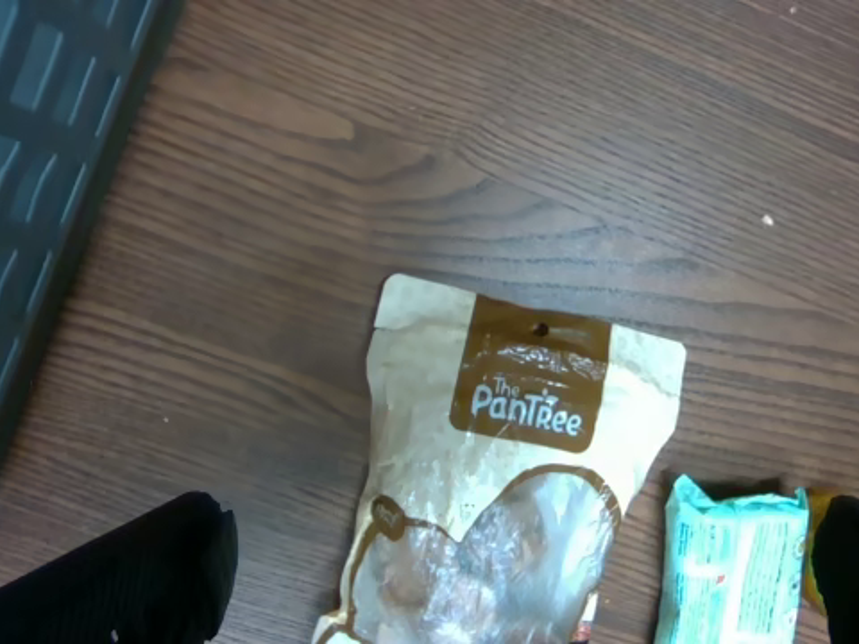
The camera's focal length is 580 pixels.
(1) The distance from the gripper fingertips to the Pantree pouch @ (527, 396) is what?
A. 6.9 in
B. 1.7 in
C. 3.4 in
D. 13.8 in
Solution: A.
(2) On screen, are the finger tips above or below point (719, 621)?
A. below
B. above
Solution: B.
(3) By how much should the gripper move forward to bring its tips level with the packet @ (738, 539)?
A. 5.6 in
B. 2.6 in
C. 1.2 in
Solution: A.
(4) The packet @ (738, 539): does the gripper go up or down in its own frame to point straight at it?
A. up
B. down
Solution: B.
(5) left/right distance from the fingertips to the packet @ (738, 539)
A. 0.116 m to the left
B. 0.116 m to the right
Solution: B.
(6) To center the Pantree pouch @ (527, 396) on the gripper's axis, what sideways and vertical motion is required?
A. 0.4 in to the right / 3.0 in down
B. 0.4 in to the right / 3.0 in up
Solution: A.
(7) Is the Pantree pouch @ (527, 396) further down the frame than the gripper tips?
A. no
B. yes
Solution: A.
